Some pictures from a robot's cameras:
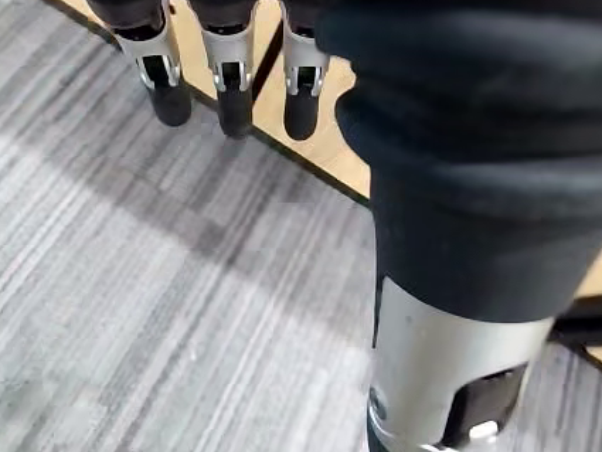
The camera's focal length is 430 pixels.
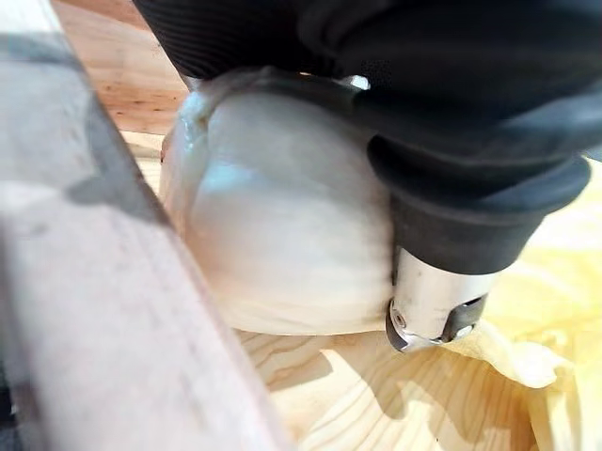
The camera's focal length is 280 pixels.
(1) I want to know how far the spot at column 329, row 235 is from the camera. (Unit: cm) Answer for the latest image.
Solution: about 7.7 centimeters
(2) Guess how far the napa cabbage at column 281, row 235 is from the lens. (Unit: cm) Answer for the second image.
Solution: about 7.6 centimeters
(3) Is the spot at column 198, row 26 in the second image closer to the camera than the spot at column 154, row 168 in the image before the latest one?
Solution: yes
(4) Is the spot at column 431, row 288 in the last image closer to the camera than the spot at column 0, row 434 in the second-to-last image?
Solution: yes
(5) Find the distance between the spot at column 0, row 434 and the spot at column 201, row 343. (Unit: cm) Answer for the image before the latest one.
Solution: about 24.3 centimeters
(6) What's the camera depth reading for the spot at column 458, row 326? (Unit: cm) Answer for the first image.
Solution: about 7.4 centimeters
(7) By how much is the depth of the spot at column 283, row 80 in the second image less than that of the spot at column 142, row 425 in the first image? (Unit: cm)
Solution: 43.1 centimeters
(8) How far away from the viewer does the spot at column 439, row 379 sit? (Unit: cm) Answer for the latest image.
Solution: about 13.3 centimeters
